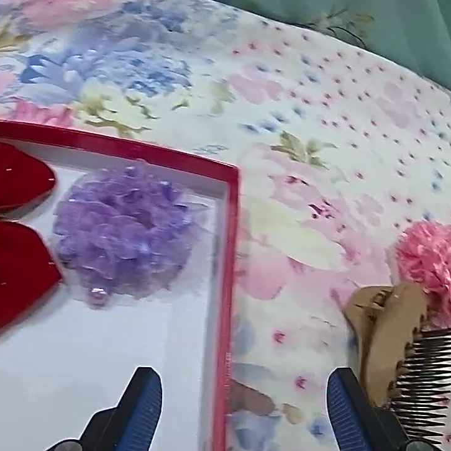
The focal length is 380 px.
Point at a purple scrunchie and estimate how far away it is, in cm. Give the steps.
Position in the image: (125, 230)
Edges: (80, 290), (164, 177)
Size in the image = sqrt((164 - 80)^2 + (290 - 177)^2) = 141 px
Physical size ≈ 7.9 cm
Distance = focal length * physical size / size in the image = 380 * 7.9 / 141 = 21.3 cm
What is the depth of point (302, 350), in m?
0.225
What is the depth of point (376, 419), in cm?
8.9
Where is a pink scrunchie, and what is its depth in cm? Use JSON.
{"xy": [441, 261], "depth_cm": 26.4}
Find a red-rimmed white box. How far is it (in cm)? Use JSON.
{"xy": [227, 268], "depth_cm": 20.6}
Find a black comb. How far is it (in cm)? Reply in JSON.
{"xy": [426, 386], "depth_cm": 22.8}
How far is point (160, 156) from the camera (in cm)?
22.6
